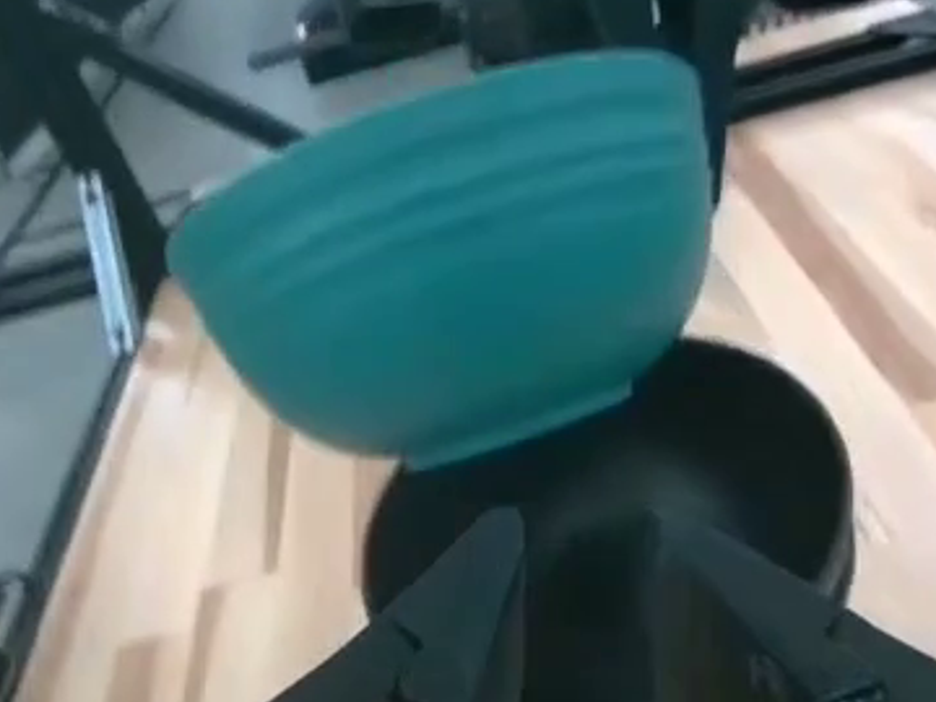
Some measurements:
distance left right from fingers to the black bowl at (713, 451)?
Right by 5.5 centimetres.
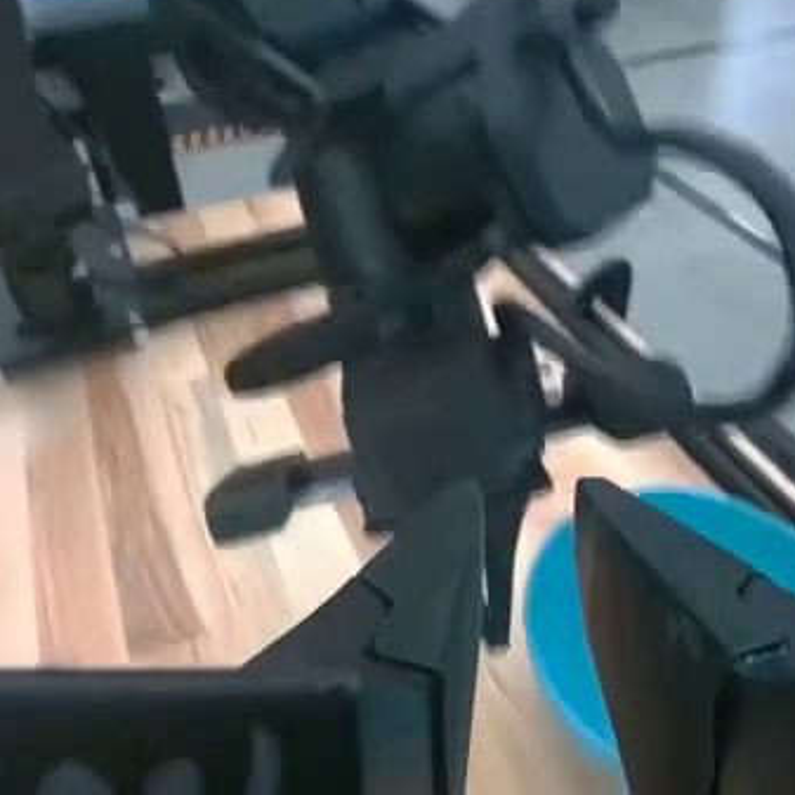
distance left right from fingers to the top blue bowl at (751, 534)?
Right by 14.8 centimetres.
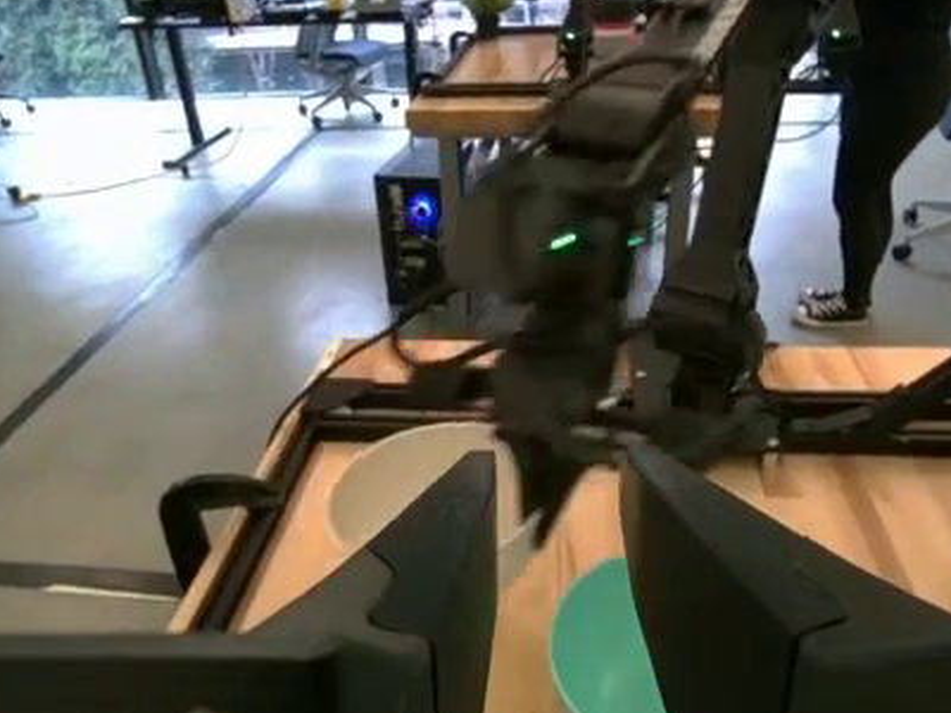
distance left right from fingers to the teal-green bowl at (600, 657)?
Right by 6.1 centimetres.
